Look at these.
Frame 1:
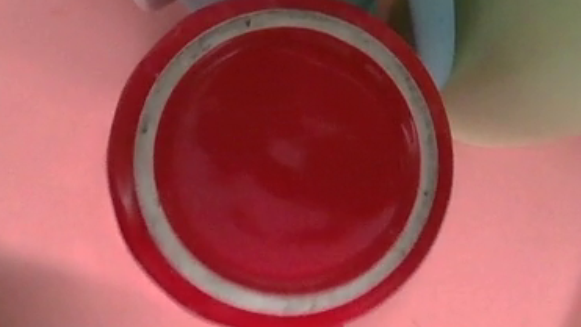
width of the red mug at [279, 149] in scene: 7.8 centimeters
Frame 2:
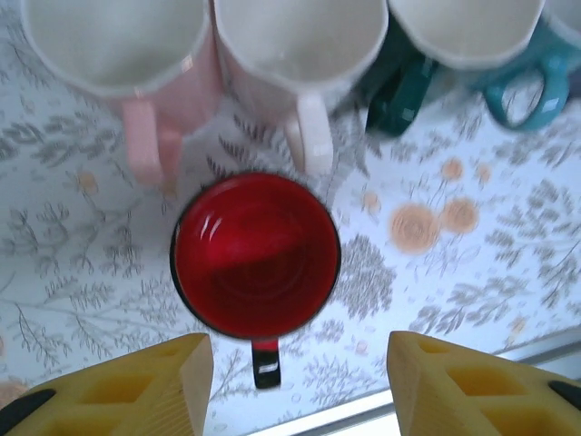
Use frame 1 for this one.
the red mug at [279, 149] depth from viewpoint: 14.0 centimeters
